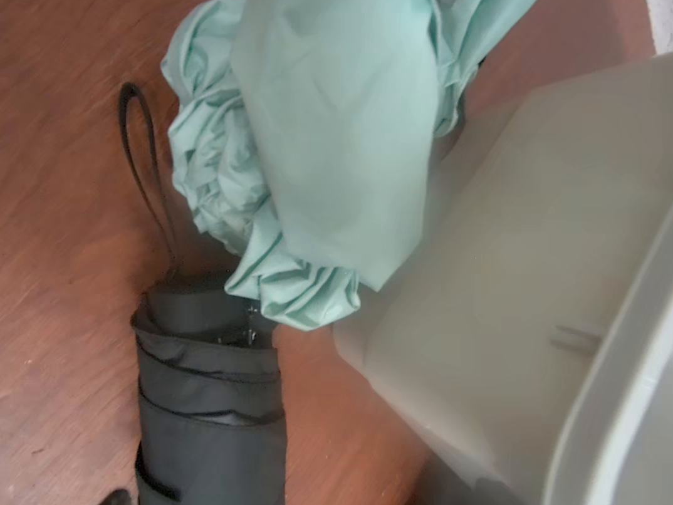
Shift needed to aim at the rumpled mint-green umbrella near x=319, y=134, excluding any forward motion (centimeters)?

Jog 0.2 cm right and 6.4 cm up.

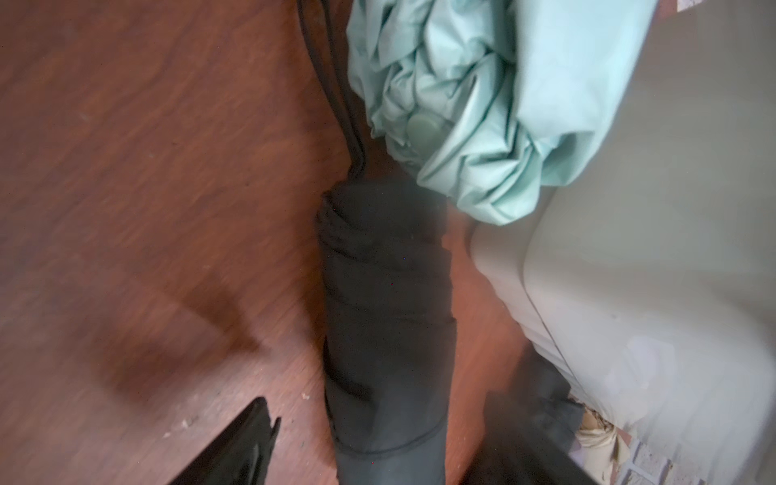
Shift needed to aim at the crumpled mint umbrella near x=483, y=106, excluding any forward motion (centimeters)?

Jog 2.9 cm right and 8.7 cm up.

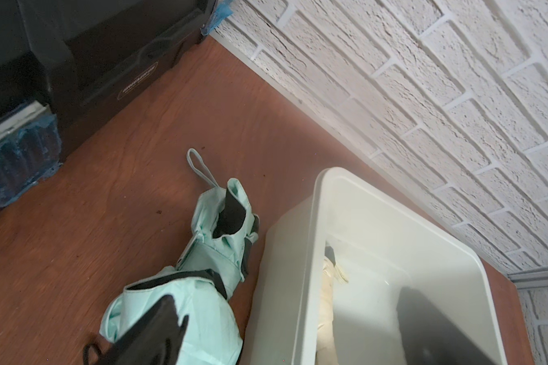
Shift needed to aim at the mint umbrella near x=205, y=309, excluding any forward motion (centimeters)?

Jog 6.9 cm left and 11.7 cm down.

